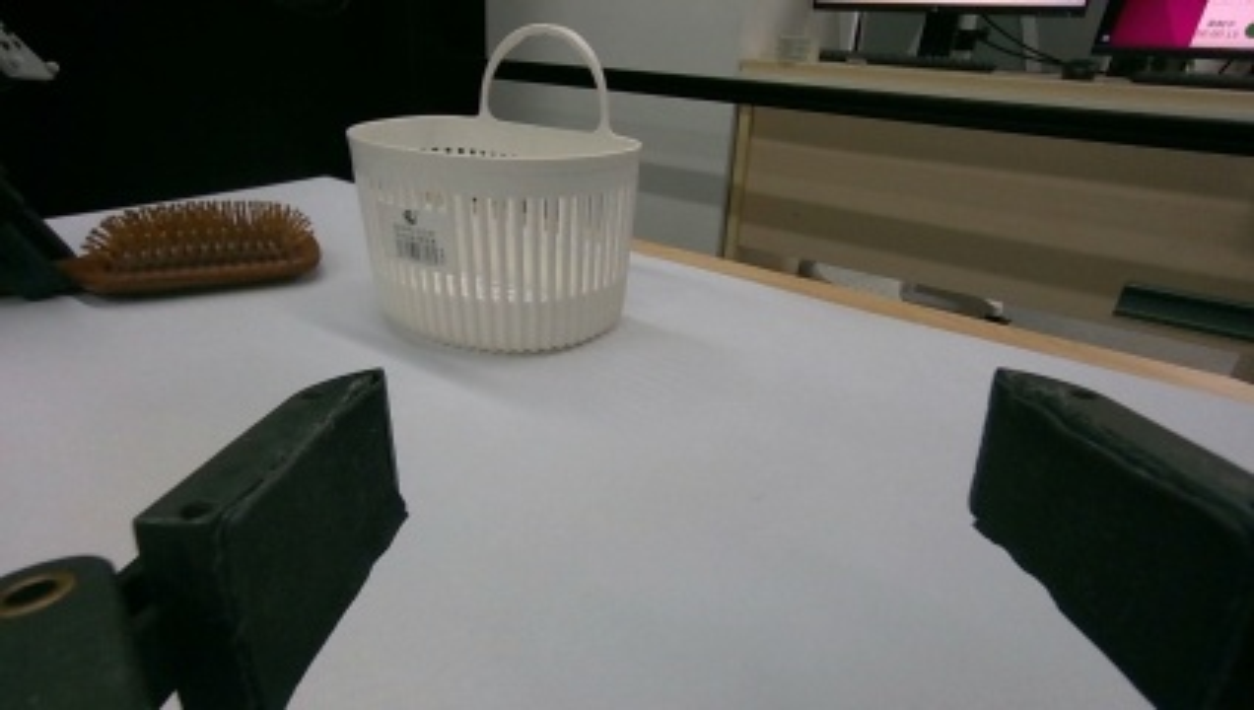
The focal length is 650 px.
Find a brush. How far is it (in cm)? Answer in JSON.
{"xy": [173, 247], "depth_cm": 39.3}
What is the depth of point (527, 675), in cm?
16.7
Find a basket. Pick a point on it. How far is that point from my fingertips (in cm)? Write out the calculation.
Where the fingertips would meet: at (676, 392), depth: about 11.2 cm
Basket: at (498, 199), depth: about 29.3 cm
Forward = object depth - fingertip depth = 29.3 - 11.2 = 18.1 cm
Right of the fingertips: about -6.7 cm
Down from the fingertips: about -7.7 cm
Straight-line distance = sqrt(forward^2 + right^2 + down^2) = sqrt(18.1^2 + (-6.7)^2 + (-7.7)^2) = 20.8 cm
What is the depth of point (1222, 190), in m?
1.07
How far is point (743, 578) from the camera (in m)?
0.20
